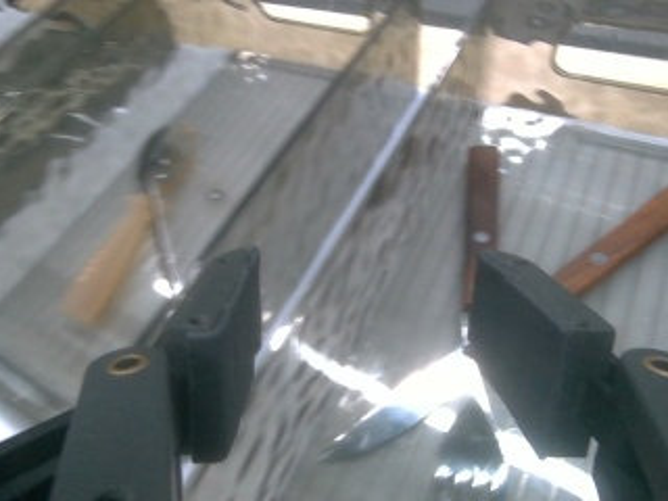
**Compare pixel (566,126) with pixel (458,428): which one is closer to the camera?**
pixel (458,428)

**Distance of pixel (652,305) from the lens? Measure in mm.**
approximately 199 mm

**From the camera, how far is pixel (332,28)? Measure in mm.**
approximately 292 mm

**Tell me how far into the scene pixel (431,224) sits, measured from the camera. Measure in mm.**
approximately 235 mm

**From this vantage point, how far off is pixel (449,322)? Measure in mm.**
approximately 206 mm

**What's the distance from my viewpoint to pixel (481,462)? Measure in mm.**
approximately 173 mm

